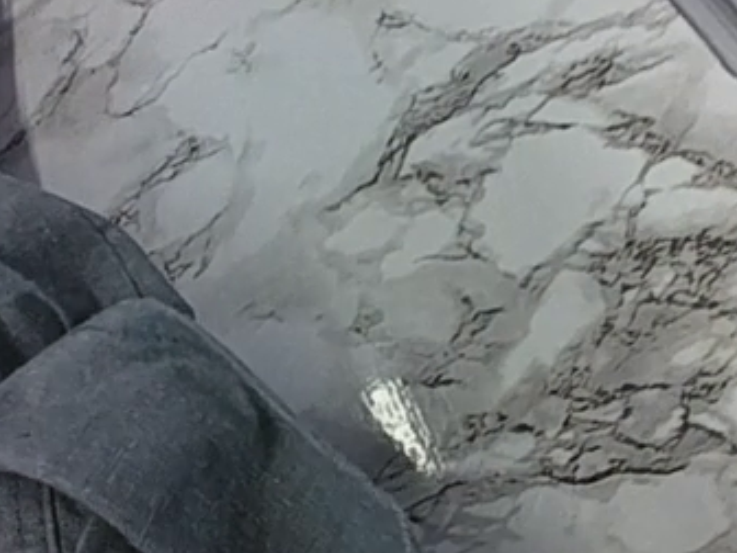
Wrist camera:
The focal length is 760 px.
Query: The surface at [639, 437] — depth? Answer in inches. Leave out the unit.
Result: 7.7
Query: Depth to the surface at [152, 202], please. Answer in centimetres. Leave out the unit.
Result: 27.2
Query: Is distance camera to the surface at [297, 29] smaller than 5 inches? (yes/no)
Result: no
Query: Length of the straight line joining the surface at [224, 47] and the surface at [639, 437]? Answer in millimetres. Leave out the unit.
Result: 213
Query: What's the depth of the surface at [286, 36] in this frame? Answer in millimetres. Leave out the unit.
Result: 284
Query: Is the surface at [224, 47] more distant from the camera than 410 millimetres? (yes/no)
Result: no
